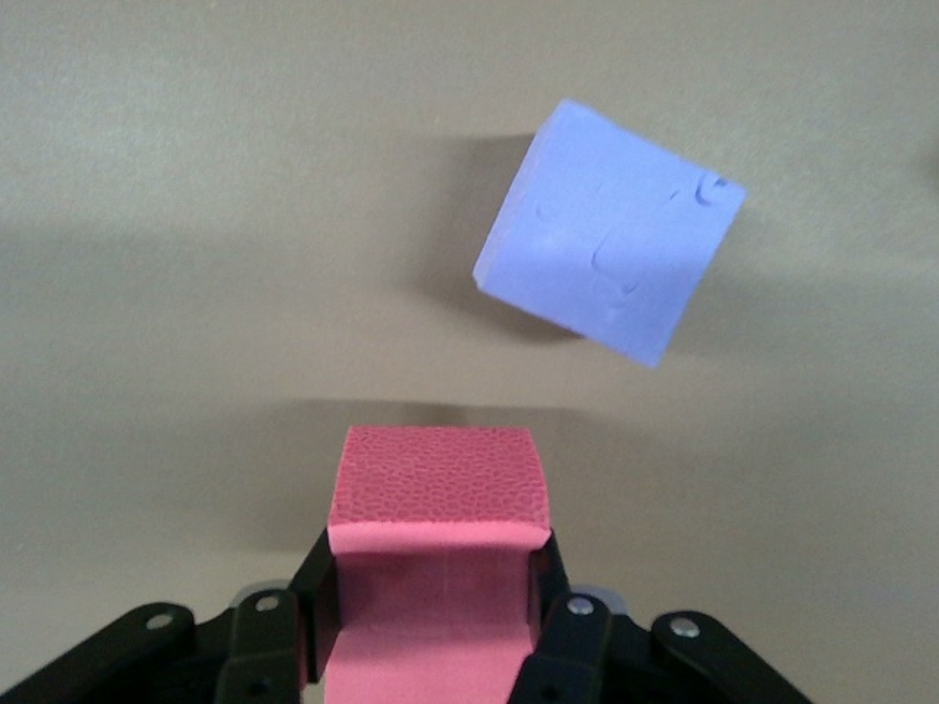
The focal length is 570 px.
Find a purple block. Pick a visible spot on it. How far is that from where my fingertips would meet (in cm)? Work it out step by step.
Where the fingertips would meet: at (438, 573), depth: about 16.4 cm
Purple block: at (611, 226), depth: about 16.8 cm
Forward = object depth - fingertip depth = 16.8 - 16.4 = 0.4 cm
Right of the fingertips: about 5.1 cm
Down from the fingertips: about -10.1 cm
Total distance = sqrt(forward^2 + right^2 + down^2) = sqrt(0.4^2 + 5.1^2 + (-10.1)^2) = 11.3 cm
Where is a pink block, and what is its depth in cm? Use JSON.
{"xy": [437, 517], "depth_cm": 14.6}
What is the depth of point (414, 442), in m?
0.181
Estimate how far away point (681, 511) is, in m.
0.254
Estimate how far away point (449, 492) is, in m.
0.156
